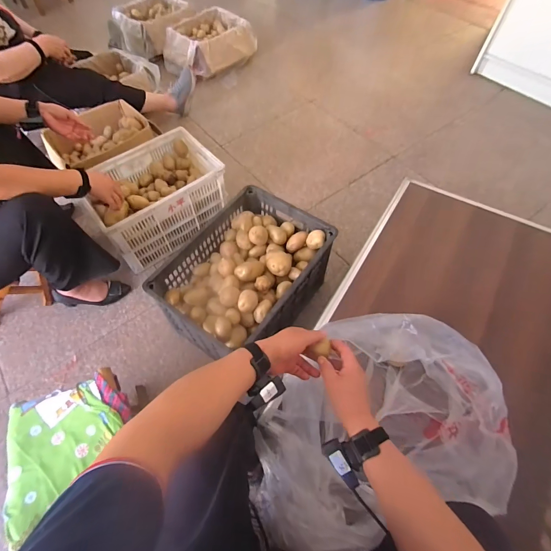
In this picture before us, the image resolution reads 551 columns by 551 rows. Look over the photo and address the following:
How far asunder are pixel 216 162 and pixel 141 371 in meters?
0.782

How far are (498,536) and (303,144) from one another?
5.092 feet

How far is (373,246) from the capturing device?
92.6 centimetres

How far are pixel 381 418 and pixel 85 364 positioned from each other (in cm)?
91.0

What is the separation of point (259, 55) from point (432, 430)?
241.3 centimetres

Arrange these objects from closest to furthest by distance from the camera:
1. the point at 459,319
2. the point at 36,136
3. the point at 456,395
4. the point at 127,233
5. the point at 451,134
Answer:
1. the point at 456,395
2. the point at 459,319
3. the point at 127,233
4. the point at 36,136
5. the point at 451,134

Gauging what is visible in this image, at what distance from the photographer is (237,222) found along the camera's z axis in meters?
1.006

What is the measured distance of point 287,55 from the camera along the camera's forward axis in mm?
2251

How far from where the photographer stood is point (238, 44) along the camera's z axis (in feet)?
6.151

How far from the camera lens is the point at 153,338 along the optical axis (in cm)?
104.0

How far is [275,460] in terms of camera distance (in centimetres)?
62.3

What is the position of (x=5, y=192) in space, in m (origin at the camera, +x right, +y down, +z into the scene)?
(-0.649, -0.198, 0.724)

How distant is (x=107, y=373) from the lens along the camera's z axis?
0.758 metres

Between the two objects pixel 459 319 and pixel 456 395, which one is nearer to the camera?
pixel 456 395

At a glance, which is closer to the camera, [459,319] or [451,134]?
[459,319]

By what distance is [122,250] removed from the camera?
104.8cm

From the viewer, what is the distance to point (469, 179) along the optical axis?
145.6 centimetres

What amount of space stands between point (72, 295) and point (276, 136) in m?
1.208

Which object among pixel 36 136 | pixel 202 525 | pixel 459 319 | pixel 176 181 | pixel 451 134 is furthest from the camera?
pixel 451 134

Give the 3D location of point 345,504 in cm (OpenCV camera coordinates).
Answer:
(12.7, 42.3, 56.7)

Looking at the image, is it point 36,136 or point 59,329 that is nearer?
point 59,329

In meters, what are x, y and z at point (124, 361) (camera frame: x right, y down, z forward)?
(-0.504, 0.287, 1.000)

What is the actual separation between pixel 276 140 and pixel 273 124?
140 millimetres
